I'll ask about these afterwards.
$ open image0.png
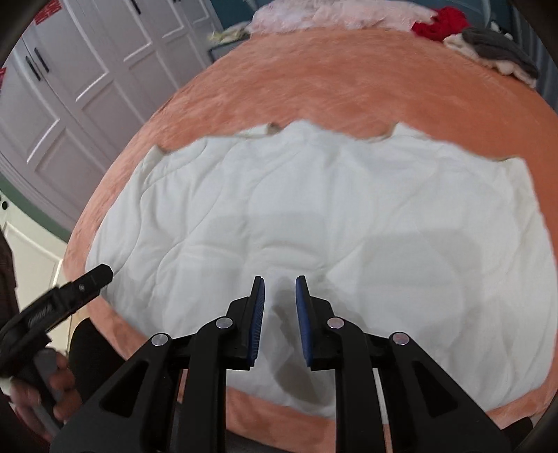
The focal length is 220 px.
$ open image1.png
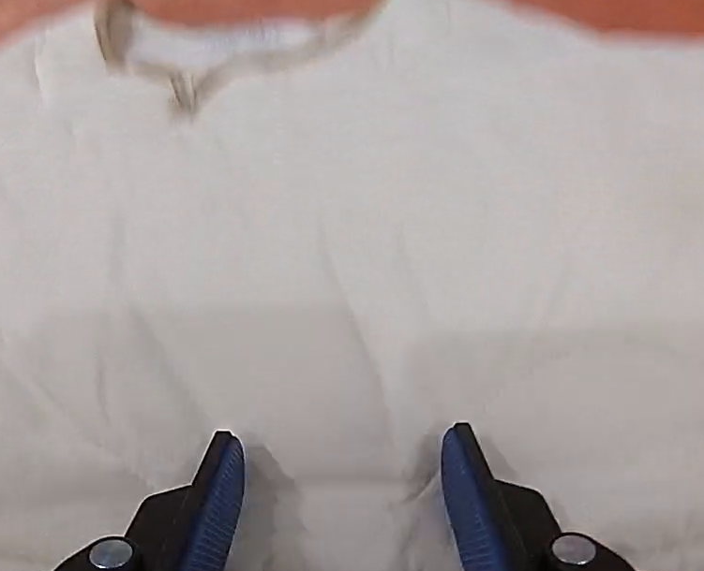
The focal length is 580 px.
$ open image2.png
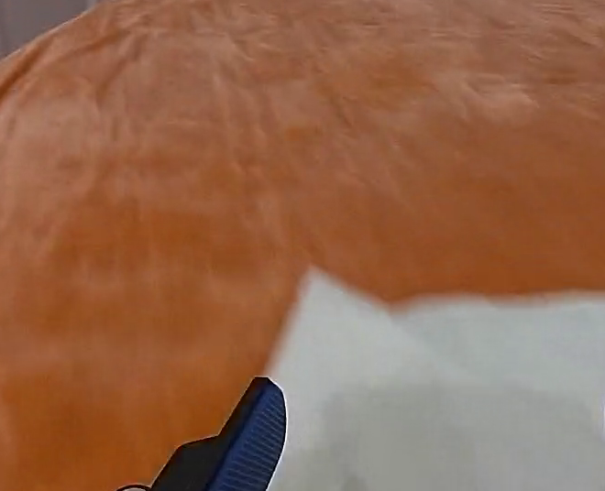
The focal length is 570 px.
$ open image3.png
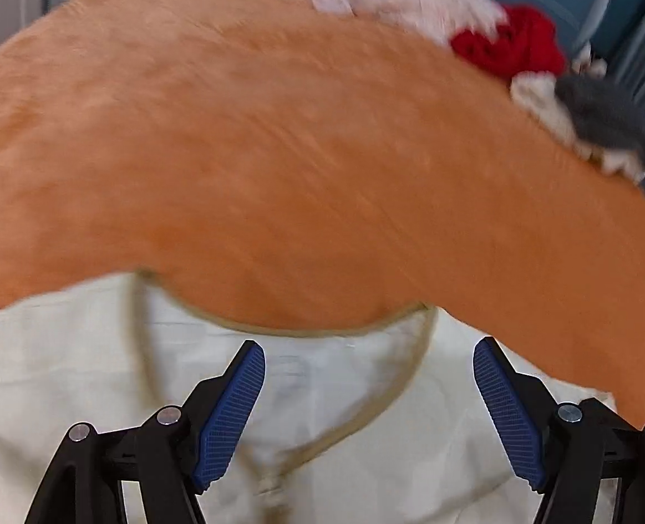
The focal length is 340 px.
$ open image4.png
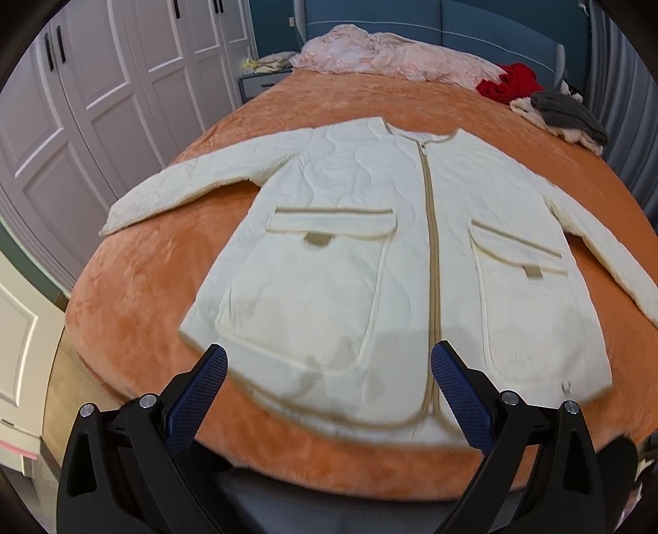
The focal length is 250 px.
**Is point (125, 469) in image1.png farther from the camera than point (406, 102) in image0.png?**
Nope

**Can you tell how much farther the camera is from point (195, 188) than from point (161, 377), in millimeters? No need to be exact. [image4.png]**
Roughly 154 millimetres

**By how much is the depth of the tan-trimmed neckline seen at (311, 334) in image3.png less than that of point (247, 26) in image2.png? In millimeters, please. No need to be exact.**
273 millimetres

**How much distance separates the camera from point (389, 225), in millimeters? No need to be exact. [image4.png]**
Roughly 303 millimetres

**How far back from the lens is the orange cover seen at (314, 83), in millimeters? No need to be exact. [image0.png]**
Roughly 387 millimetres

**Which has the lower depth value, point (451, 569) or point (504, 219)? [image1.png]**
Point (451, 569)

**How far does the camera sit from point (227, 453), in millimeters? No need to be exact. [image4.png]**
Roughly 189 millimetres

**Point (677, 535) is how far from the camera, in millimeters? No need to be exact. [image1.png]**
Roughly 103 millimetres

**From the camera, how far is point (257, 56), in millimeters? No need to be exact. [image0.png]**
Roughly 631 millimetres

